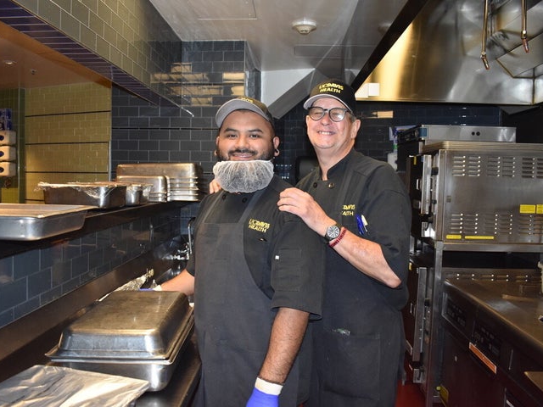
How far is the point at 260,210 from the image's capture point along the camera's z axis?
152cm

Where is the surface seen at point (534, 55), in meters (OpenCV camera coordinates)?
(1.86, -1.05, 3.07)

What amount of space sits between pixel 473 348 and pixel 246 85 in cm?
294

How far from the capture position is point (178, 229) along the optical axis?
4053 millimetres

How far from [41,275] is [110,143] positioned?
2577 millimetres

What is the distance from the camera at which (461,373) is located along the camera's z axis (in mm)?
2747

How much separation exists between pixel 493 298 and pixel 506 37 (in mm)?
1569

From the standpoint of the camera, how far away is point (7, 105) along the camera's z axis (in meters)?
6.47

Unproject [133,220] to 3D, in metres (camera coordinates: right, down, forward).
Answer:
(-0.83, 0.10, 2.58)

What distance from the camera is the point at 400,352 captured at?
1.79 metres

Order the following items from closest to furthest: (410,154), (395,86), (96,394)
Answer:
(96,394) → (395,86) → (410,154)

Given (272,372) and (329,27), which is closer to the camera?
(272,372)

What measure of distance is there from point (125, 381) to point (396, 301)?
1.07 metres

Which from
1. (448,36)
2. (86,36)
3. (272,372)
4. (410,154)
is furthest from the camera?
(410,154)

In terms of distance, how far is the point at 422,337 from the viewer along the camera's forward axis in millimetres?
3472

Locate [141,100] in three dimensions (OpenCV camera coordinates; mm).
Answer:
(-1237, -979, 4094)

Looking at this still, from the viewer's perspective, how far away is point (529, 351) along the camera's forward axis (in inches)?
76.2

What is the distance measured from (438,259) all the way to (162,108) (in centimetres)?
276

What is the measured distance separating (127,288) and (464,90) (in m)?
3.12

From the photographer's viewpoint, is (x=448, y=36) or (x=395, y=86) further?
(x=395, y=86)

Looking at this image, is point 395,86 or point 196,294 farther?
point 395,86

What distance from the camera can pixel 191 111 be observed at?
4054mm

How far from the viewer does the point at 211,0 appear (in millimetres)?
3044
